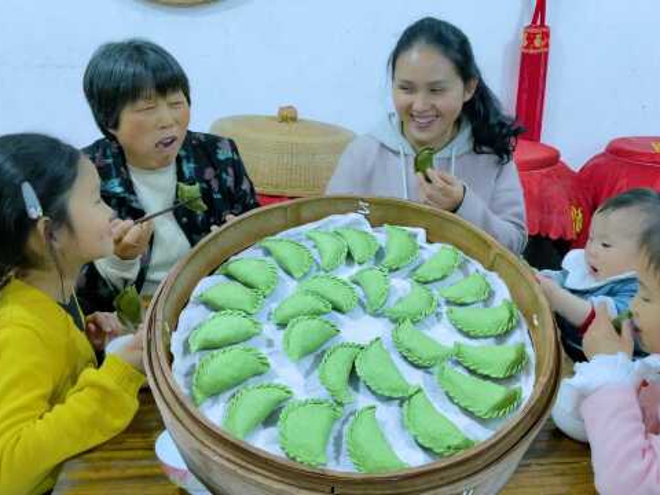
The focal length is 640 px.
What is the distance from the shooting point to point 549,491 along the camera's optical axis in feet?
2.78

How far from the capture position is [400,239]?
1.22 m

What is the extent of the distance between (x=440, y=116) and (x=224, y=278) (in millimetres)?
645

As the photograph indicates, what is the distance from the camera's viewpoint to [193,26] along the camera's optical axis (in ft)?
9.01

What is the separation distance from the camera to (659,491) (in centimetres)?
77

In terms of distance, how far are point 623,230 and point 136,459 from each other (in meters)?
0.98

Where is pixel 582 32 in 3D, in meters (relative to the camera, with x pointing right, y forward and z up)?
(1.13, 2.85, 0.97)

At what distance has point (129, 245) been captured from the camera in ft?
4.20

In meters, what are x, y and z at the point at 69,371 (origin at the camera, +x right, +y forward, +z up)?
(-0.41, 1.03, -0.20)

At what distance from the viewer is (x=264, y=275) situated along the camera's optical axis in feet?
3.66

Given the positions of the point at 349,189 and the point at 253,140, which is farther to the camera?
the point at 253,140

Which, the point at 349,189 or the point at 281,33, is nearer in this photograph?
the point at 349,189

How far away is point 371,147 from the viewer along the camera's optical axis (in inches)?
64.0

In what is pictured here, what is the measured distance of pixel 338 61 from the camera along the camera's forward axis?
284 centimetres

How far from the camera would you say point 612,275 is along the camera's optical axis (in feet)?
4.18

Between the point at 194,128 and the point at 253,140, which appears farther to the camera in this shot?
the point at 194,128

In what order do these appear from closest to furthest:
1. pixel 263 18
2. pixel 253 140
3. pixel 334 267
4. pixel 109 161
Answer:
pixel 334 267 < pixel 109 161 < pixel 253 140 < pixel 263 18

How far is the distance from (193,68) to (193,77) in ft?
0.13

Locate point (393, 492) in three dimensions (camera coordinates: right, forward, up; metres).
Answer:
(0.07, 0.67, -0.26)

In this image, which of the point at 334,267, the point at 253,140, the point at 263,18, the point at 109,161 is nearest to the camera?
the point at 334,267

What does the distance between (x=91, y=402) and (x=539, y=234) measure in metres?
2.04

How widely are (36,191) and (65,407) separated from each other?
0.32m

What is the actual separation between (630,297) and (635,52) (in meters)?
2.11
